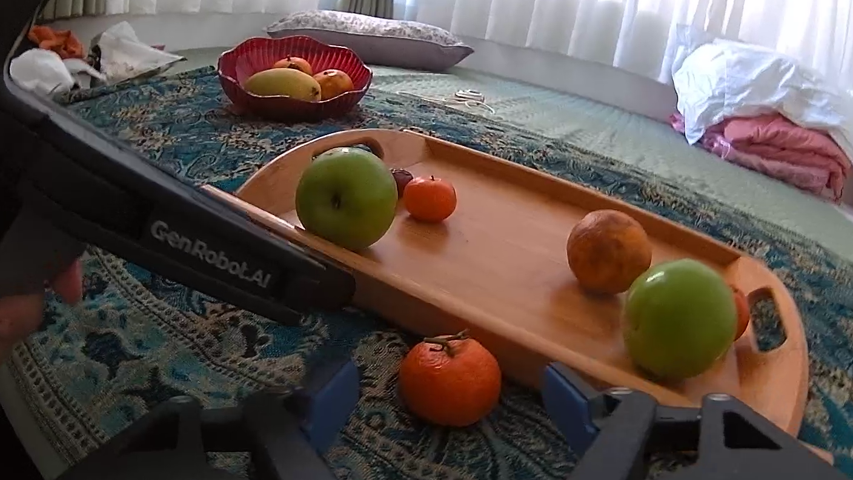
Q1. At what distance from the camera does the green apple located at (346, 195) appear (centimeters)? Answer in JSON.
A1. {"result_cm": 22.5}

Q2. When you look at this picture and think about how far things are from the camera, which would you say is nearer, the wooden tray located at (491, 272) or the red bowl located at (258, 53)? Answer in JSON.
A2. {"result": "wooden tray"}

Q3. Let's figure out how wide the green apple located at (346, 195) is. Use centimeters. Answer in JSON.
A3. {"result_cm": 5.5}

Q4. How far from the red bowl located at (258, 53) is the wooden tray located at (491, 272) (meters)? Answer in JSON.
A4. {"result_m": 0.544}

